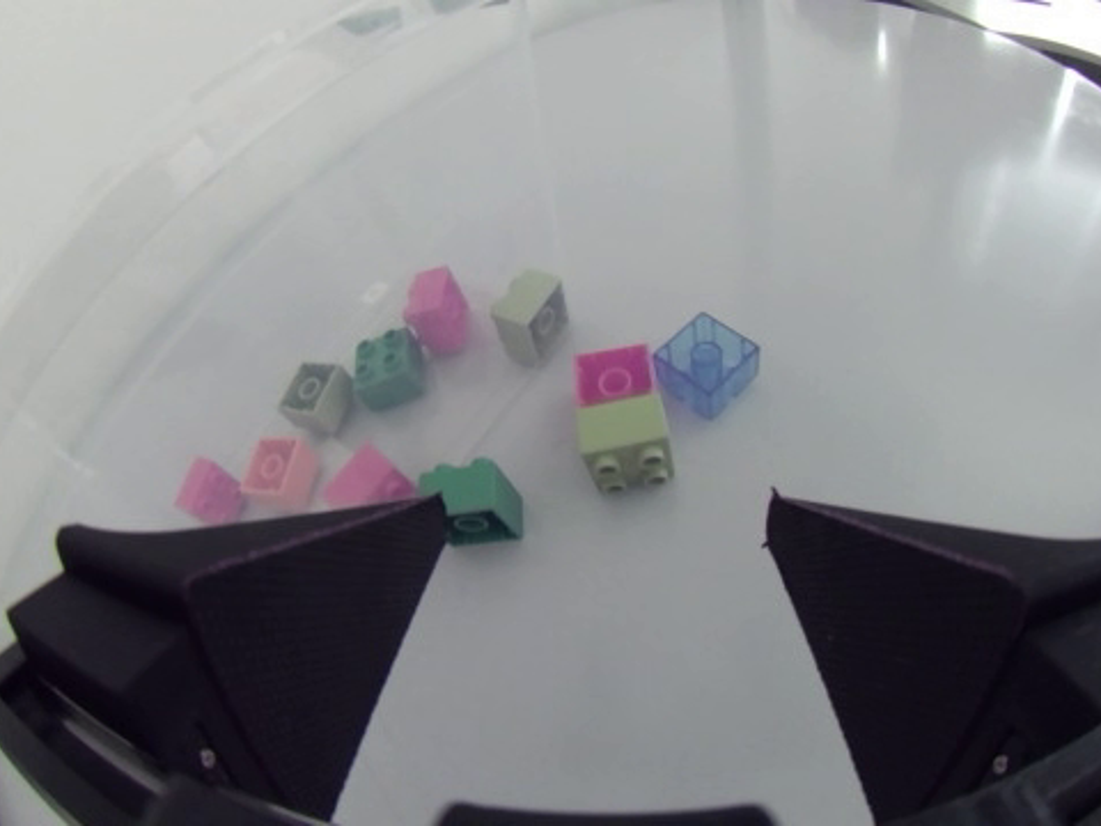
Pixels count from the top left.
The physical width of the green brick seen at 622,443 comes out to 0.03 m.
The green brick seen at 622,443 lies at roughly 0.18 m from the camera.
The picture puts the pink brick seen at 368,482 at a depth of 0.17 m.
